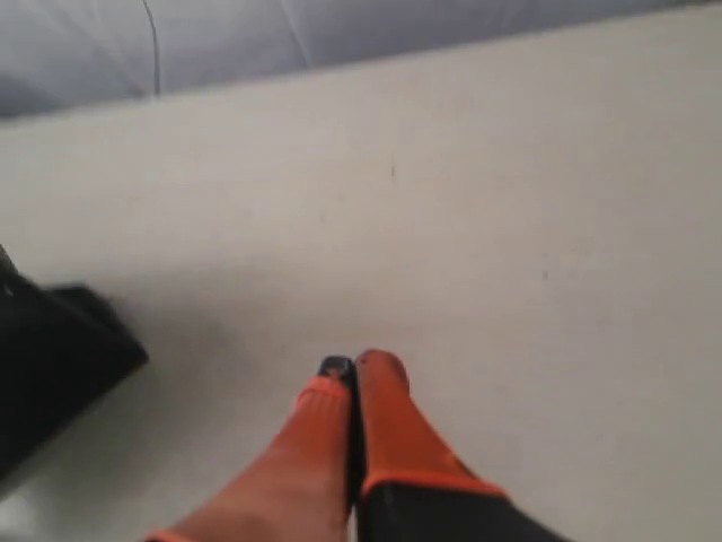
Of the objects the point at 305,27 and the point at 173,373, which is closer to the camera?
the point at 173,373

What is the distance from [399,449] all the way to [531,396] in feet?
1.17

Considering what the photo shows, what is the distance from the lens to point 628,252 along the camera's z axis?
448 millimetres

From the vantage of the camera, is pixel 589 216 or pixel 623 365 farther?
pixel 589 216

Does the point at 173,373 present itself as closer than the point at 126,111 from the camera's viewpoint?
Yes

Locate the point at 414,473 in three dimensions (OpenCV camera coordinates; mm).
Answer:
(7, 29, 73)

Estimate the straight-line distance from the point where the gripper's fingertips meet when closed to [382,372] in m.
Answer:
0.01

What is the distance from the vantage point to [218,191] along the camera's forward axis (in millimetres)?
591

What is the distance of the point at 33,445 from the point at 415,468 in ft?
1.63

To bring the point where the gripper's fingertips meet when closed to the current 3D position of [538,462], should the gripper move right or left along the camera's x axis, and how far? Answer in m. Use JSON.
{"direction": "right", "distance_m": 0.123}

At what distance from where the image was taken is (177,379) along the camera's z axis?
47.6 cm

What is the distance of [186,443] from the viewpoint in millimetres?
444

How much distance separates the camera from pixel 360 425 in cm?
9.3

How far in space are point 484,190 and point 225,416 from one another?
0.981ft

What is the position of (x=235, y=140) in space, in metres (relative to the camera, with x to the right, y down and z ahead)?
(-0.140, -0.122, 0.630)

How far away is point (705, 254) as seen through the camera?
1.422 ft

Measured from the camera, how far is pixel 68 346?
1.568ft

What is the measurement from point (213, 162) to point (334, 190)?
6.13 inches

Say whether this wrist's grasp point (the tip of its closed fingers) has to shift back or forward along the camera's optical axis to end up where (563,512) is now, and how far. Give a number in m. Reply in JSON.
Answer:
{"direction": "forward", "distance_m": 0.244}

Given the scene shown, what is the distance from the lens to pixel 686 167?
1.569 feet

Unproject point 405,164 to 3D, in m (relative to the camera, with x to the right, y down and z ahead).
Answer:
(0.046, -0.083, 0.552)

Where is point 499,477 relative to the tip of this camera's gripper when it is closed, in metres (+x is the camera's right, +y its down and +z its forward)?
(0.096, 0.124, 0.262)

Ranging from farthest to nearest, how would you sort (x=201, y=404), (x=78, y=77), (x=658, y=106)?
(x=78, y=77) > (x=658, y=106) > (x=201, y=404)

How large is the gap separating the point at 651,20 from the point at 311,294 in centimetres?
45.4

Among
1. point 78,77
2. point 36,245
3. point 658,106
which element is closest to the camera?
point 658,106

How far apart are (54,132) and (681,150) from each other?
0.71 metres

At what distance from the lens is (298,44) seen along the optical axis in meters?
0.74
